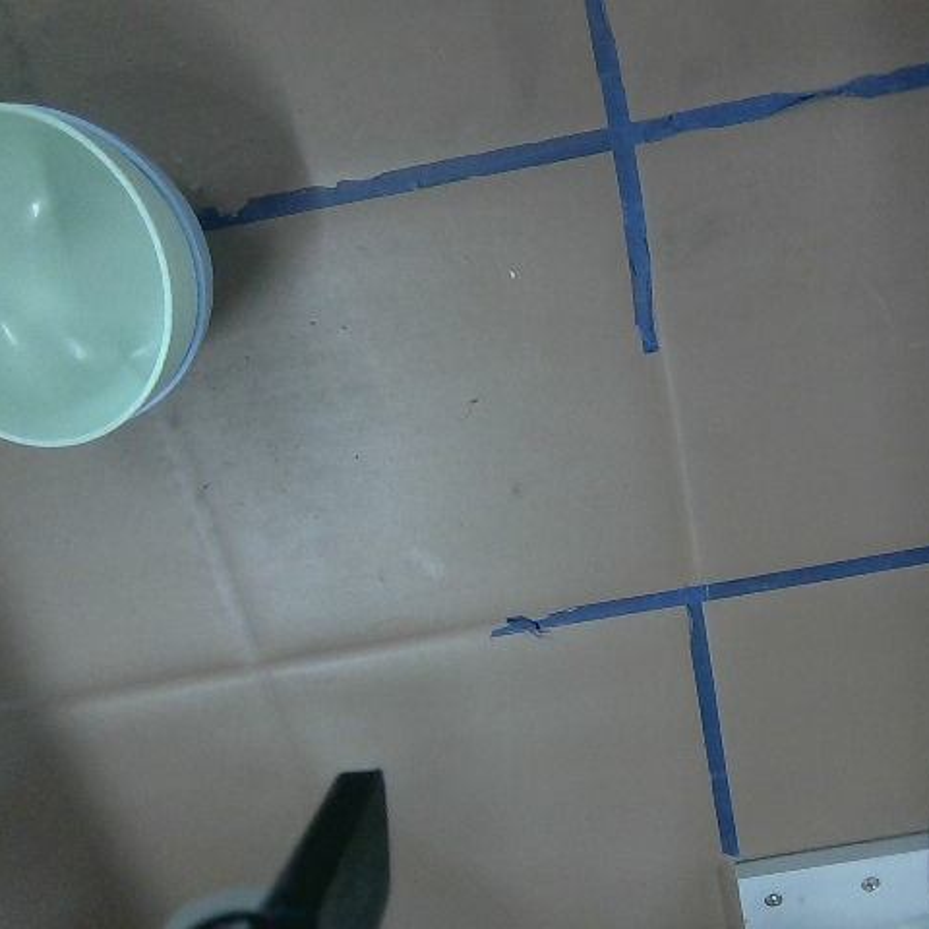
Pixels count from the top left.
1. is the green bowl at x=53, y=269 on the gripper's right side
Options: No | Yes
No
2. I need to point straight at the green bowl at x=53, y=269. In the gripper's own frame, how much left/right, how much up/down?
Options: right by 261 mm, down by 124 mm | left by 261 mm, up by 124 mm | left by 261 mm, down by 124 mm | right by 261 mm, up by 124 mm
left by 261 mm, up by 124 mm
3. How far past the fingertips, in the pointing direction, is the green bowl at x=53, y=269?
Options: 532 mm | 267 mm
267 mm
